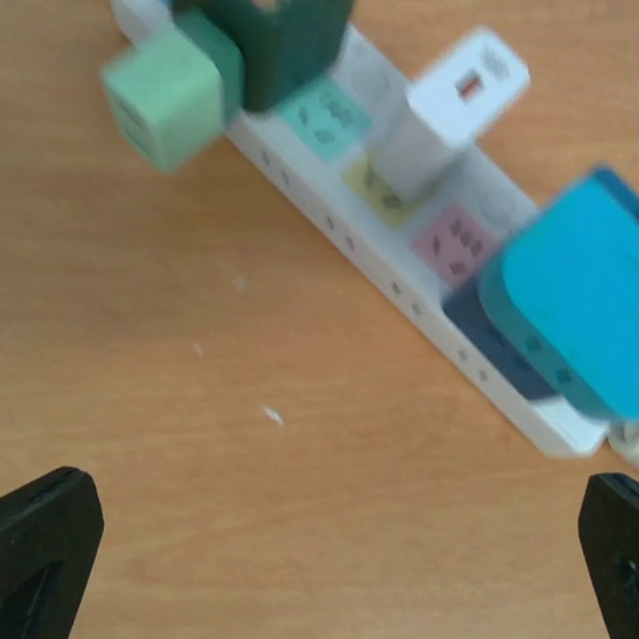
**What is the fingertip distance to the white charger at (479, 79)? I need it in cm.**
16.3

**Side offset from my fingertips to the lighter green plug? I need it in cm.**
left: 5.8

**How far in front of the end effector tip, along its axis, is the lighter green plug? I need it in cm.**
12.0

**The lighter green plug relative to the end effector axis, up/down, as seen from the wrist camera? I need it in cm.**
up: 6.4

